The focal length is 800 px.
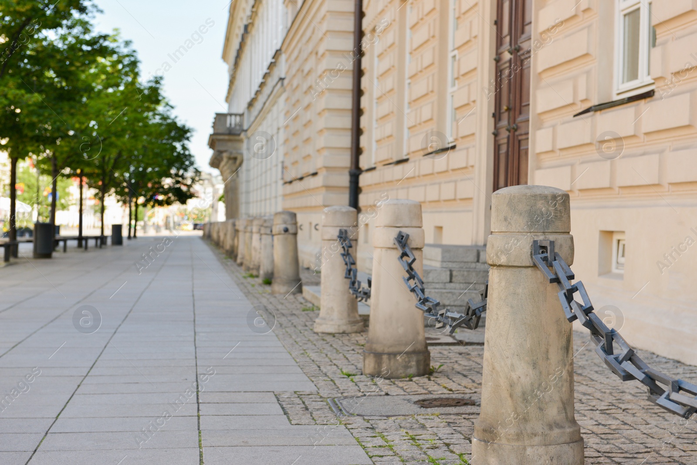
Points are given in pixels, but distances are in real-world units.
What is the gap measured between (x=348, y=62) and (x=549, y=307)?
17.0 metres

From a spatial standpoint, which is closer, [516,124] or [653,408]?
[653,408]

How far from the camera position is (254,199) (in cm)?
4138

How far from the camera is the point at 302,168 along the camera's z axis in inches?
962

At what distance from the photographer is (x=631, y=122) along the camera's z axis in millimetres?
7801

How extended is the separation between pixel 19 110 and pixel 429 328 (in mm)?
14961

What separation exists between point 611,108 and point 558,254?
5.17 meters

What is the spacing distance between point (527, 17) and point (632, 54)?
2.73m

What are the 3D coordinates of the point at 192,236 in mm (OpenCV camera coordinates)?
(-13665, 324, 70188)

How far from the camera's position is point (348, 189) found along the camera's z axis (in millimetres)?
20422

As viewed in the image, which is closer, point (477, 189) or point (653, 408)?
point (653, 408)

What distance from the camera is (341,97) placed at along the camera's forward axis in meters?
20.0

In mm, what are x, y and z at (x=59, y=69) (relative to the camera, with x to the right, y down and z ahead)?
(-7528, -4254, 20859)

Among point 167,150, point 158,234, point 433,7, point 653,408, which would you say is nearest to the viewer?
point 653,408

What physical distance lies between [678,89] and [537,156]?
2647 millimetres

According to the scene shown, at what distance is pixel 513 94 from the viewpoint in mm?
10992

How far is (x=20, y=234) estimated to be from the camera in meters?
49.1

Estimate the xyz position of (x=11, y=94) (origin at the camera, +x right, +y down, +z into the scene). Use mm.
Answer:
(-7788, -3183, 18516)

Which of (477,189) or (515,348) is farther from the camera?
(477,189)

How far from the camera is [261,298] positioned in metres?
13.3

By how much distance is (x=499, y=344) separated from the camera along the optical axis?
3.66 metres

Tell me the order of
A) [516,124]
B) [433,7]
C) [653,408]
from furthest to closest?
[433,7] > [516,124] > [653,408]

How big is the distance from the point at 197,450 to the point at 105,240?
111 ft
